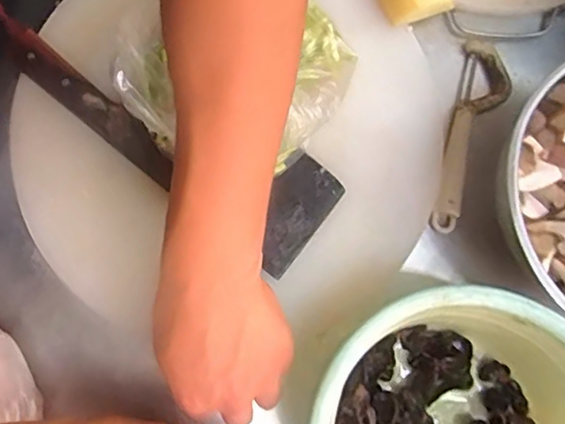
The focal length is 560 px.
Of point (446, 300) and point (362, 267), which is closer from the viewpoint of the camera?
point (446, 300)

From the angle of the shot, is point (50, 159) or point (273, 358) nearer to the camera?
point (273, 358)

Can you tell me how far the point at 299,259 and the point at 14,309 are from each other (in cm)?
24.8

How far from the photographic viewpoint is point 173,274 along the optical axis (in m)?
0.356

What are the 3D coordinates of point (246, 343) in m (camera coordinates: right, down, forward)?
(-0.025, 0.081, 0.377)

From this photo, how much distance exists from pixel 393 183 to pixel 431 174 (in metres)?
0.037

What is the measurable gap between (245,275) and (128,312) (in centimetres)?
15.7

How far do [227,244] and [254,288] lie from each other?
0.134ft

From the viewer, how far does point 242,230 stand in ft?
1.142

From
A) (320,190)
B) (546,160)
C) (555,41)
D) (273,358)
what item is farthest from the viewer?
(555,41)

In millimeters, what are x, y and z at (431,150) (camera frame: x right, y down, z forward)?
(129, -57, 513)

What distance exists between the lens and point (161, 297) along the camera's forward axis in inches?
14.64

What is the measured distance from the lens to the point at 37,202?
1.528ft

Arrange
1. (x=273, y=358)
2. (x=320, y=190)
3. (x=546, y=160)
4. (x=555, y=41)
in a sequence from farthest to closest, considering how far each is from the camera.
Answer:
(x=555, y=41)
(x=320, y=190)
(x=546, y=160)
(x=273, y=358)

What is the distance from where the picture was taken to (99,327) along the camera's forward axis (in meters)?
0.468

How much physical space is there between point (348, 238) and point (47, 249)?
0.256 m

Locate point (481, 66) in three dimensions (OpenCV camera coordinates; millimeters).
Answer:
(181, -136, 527)

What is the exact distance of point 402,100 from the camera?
0.516m

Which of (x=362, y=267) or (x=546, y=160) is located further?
(x=362, y=267)

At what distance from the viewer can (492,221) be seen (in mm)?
501

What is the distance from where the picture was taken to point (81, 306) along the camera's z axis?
46.7 cm

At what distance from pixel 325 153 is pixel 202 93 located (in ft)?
0.670

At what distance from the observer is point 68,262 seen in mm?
467
